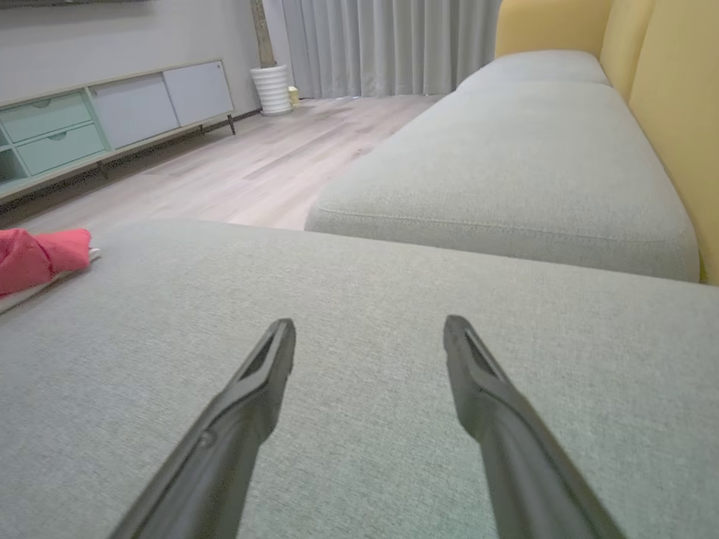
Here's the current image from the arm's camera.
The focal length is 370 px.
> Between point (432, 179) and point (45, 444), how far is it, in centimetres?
54.2 cm.
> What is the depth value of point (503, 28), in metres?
2.371 m.
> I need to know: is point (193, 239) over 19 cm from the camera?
Yes.
